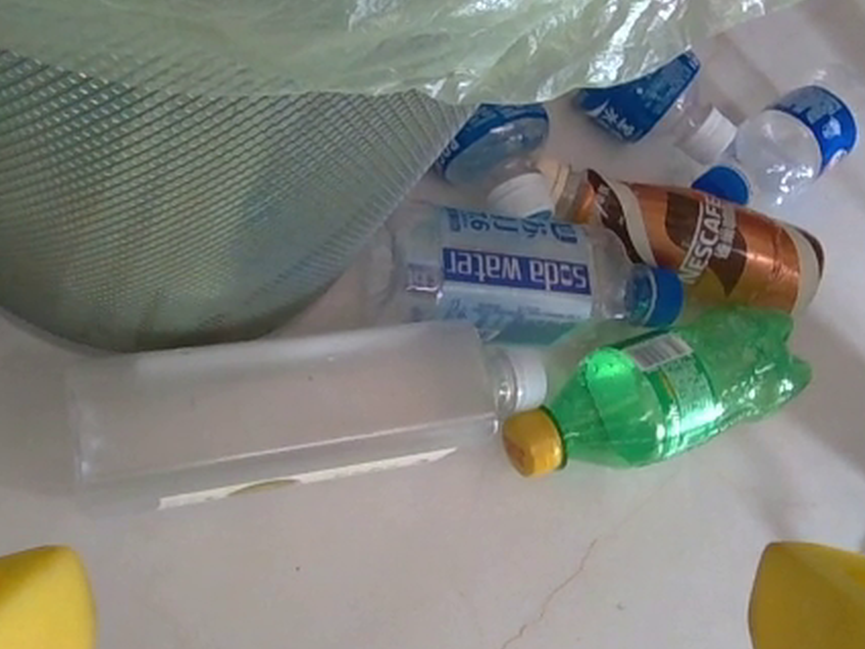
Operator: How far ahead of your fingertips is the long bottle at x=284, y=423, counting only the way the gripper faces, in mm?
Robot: 203 mm
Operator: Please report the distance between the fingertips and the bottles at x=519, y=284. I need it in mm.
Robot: 282 mm
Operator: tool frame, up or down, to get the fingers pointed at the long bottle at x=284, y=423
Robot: down
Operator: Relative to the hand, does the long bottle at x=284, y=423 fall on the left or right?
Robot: left
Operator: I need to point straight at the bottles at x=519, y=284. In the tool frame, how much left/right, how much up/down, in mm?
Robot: right: 48 mm, then down: 86 mm
